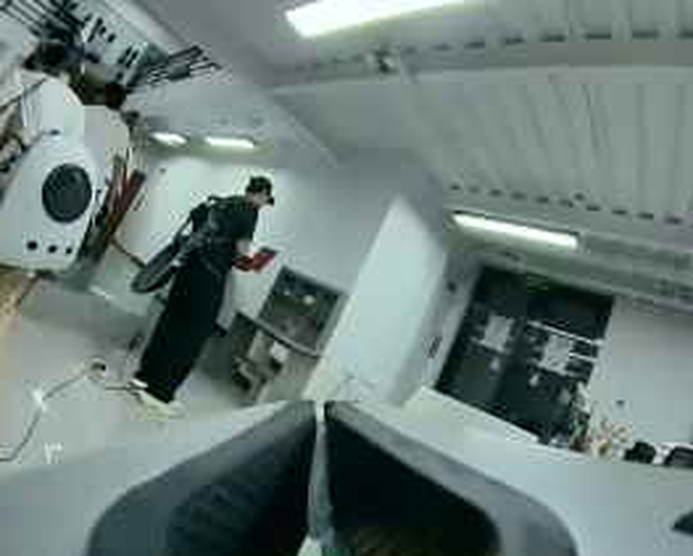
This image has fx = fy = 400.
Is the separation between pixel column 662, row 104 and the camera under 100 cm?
No
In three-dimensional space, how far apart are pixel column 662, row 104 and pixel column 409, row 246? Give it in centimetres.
270.8 cm
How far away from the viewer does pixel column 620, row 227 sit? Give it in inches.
127.9 in
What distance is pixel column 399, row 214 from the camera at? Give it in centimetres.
396.2 cm
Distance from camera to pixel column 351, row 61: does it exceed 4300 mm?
No
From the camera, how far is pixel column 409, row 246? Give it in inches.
166.2 in
